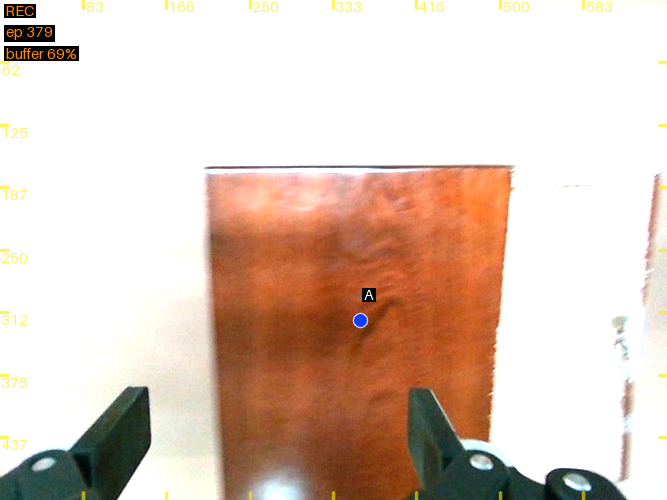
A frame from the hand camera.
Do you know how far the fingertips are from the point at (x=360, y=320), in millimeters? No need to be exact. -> approx. 224 millimetres
